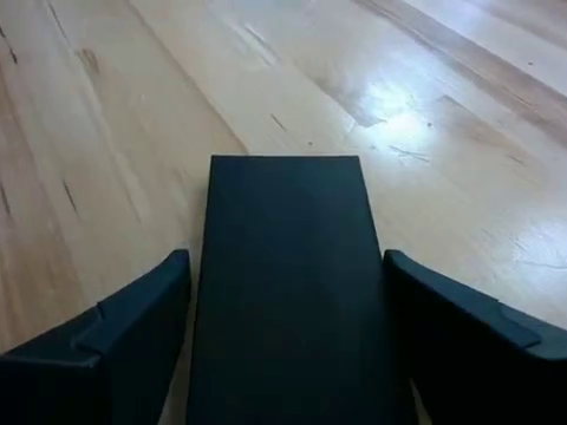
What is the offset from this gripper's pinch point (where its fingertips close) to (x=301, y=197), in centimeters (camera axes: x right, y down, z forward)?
(0.0, -2.2, 0.5)

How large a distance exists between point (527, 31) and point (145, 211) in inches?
8.41

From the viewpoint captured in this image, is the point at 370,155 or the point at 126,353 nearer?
the point at 126,353

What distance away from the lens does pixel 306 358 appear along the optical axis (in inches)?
3.39

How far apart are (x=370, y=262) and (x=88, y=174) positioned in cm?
10.0

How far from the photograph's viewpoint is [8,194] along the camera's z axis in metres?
0.123

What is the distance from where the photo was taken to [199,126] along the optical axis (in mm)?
149

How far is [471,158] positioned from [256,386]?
0.117 m

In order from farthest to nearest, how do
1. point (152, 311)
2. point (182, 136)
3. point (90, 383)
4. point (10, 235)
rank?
point (182, 136), point (10, 235), point (152, 311), point (90, 383)

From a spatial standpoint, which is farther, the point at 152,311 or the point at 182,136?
the point at 182,136

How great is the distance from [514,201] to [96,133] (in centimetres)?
15.5

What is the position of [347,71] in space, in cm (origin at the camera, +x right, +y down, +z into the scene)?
(2.9, -6.5, 17.7)

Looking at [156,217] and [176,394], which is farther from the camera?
[156,217]

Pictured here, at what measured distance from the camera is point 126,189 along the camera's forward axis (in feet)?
0.424

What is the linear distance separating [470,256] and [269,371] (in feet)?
0.250

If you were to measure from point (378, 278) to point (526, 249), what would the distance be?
0.197ft

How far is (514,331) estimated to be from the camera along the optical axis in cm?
6.6

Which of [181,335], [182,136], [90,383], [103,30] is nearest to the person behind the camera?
[90,383]

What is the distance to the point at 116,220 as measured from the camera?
121mm

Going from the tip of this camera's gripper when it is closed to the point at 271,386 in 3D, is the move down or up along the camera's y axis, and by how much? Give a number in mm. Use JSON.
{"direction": "down", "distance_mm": 19}

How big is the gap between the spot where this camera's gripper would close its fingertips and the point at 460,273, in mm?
50

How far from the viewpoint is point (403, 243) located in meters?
0.125

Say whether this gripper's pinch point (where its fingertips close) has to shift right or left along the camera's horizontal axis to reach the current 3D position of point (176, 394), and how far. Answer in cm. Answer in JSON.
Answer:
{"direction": "left", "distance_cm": 3.0}

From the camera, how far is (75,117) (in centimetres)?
14.7

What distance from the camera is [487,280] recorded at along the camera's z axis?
11.9 centimetres

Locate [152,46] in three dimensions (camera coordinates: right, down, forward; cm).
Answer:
(-6.2, -7.9, 17.9)

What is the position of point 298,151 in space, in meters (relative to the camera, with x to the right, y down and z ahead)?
(0.005, -0.023, 0.145)
